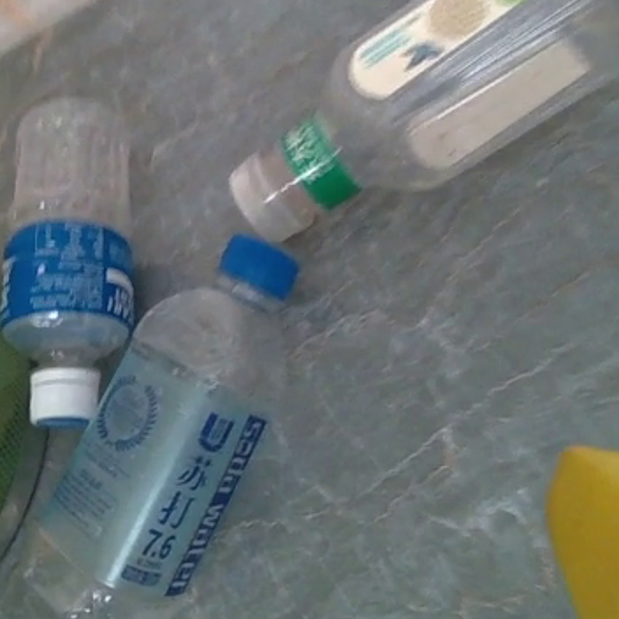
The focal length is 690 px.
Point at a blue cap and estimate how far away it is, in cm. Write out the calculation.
Location: (259, 262)
Opposite edges: (225, 249), (293, 280)
Apparent size = √((293 − 225)² + (280 − 249)²) = 75 px
True size ≈ 3.1 cm
Depth = focal length × true size ÷ apparent size = 690 × 3.1 ÷ 75 = 28.5 cm
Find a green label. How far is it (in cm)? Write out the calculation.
Location: (308, 152)
Opposite edges: (293, 128), (342, 201)
Apparent size = √((342 − 293)² + (201 − 128)²) = 88 px
True size ≈ 3.8 cm
Depth = focal length × true size ÷ apparent size = 690 × 3.8 ÷ 88 = 29.8 cm
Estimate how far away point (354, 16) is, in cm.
36.3
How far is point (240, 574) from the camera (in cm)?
27.7
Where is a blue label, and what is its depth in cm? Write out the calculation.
Location: (62, 266)
Opposite edges: (4, 273), (131, 275)
Apparent size = √((131 − 4)² + (275 − 273)²) = 127 px
True size ≈ 5.9 cm
Depth = focal length × true size ÷ apparent size = 690 × 5.9 ÷ 127 = 32.1 cm
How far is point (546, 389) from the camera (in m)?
0.25
